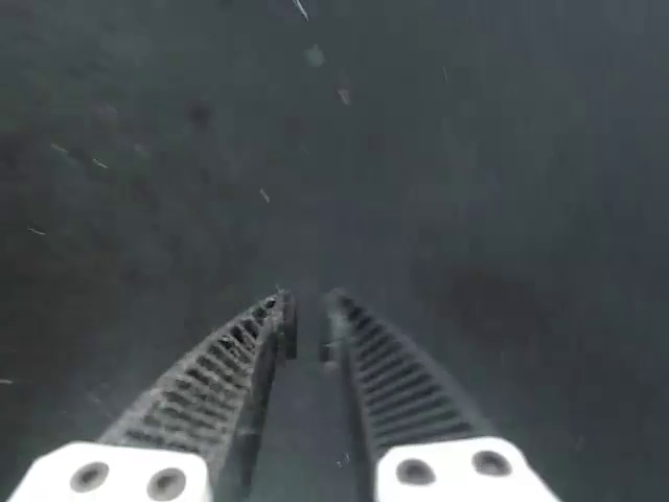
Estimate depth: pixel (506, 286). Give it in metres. 0.260 m
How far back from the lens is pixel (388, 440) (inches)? 3.3 in
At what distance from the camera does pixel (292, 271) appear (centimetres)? 25.1 cm
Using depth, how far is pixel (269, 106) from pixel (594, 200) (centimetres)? 19.4 cm
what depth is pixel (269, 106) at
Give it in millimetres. 267 mm
